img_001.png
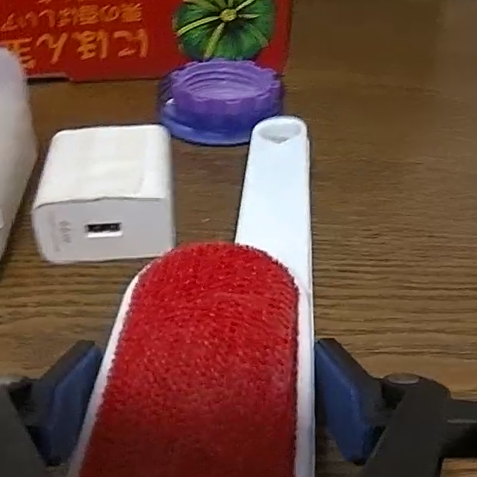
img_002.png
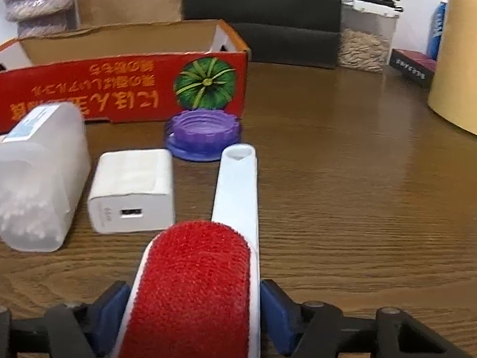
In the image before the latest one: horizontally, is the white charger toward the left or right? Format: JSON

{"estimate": "left"}

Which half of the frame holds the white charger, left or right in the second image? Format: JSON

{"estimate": "left"}

